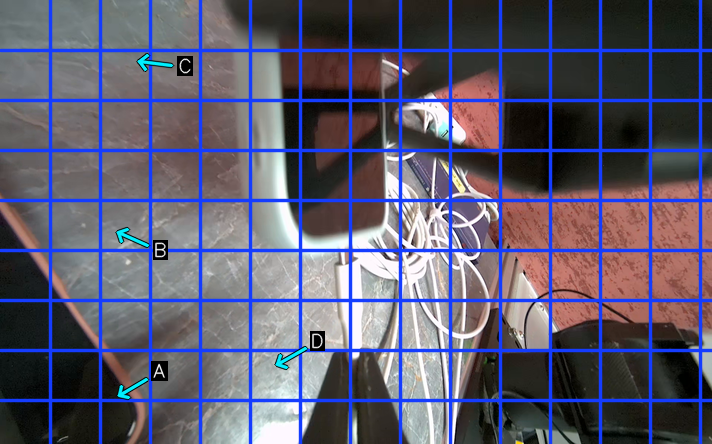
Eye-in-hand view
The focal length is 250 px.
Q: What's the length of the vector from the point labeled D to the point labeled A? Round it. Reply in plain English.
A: About 7 cm.
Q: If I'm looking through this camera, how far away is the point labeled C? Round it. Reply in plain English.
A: Looks like 17 cm.
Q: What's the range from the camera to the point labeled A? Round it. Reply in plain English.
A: That's 10 cm.
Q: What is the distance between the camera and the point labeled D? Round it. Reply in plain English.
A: About 15 cm.
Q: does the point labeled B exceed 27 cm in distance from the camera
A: No
